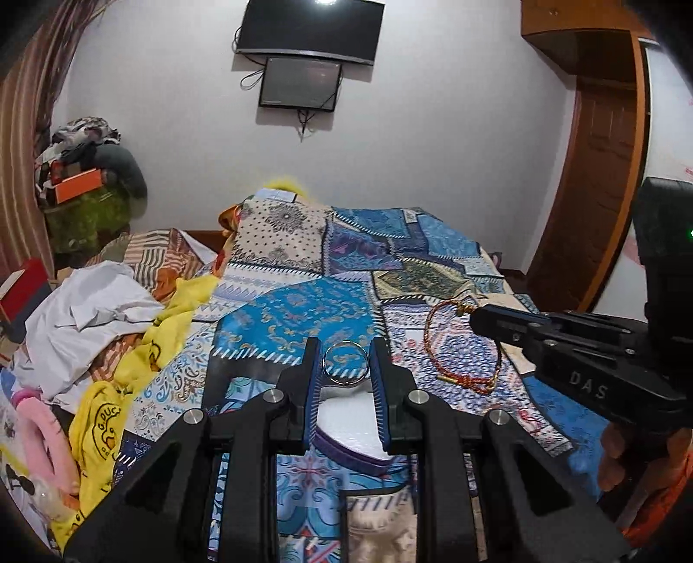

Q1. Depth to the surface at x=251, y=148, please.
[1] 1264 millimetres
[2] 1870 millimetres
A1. [1] 1264 millimetres

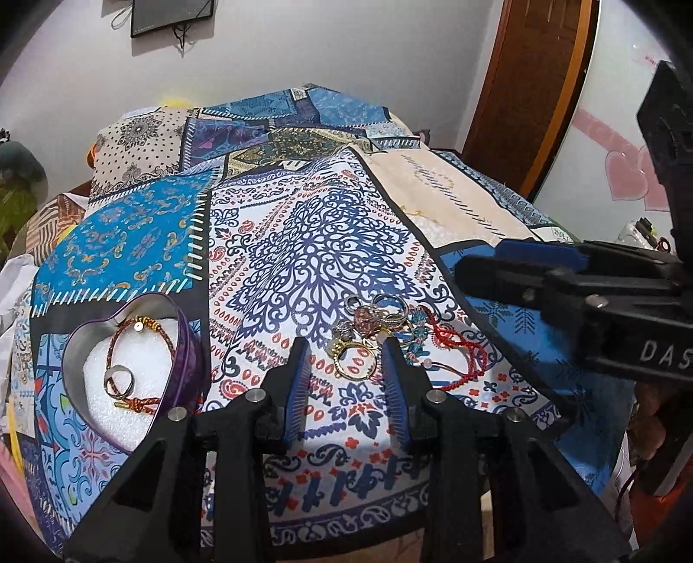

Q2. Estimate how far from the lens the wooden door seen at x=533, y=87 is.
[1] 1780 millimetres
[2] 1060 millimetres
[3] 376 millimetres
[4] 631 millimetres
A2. [2] 1060 millimetres

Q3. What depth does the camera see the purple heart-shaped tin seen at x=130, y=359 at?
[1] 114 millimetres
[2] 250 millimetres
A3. [1] 114 millimetres

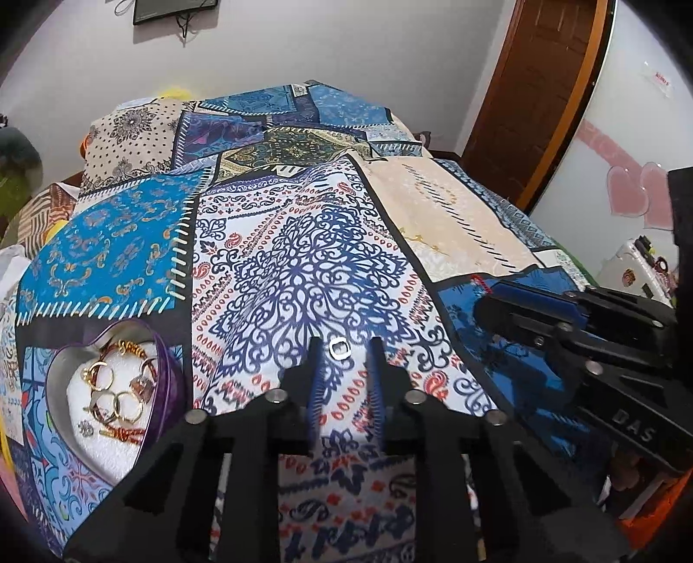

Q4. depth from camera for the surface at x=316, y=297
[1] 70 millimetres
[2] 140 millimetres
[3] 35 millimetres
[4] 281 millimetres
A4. [2] 140 millimetres

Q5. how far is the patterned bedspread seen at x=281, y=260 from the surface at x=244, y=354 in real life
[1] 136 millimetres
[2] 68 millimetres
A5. [2] 68 millimetres

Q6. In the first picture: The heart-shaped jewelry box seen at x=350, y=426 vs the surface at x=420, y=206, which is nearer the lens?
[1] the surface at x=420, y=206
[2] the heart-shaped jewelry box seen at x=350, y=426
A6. [2] the heart-shaped jewelry box seen at x=350, y=426

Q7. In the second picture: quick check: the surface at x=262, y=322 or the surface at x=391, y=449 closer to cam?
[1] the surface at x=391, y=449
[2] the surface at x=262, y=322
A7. [1] the surface at x=391, y=449

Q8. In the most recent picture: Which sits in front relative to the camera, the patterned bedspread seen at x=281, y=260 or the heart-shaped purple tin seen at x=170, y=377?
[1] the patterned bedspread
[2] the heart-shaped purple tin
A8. [2] the heart-shaped purple tin

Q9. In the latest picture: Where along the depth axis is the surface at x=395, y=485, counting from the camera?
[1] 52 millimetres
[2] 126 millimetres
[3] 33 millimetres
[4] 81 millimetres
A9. [4] 81 millimetres

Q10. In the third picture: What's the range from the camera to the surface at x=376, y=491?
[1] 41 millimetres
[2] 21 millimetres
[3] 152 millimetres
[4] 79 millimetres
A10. [4] 79 millimetres

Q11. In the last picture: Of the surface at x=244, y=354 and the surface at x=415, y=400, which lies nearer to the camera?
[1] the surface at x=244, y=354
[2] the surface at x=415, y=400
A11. [2] the surface at x=415, y=400

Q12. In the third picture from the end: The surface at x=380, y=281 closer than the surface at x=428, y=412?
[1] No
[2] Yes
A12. [1] No

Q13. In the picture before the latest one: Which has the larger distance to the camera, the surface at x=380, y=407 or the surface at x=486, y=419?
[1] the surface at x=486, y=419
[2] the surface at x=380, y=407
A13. [2] the surface at x=380, y=407

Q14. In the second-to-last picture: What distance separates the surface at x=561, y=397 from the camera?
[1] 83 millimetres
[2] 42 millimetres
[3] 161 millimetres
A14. [1] 83 millimetres

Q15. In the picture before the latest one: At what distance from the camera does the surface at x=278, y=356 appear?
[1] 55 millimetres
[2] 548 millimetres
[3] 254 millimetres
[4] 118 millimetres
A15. [4] 118 millimetres

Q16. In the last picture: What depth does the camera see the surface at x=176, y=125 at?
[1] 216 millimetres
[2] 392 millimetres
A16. [2] 392 millimetres

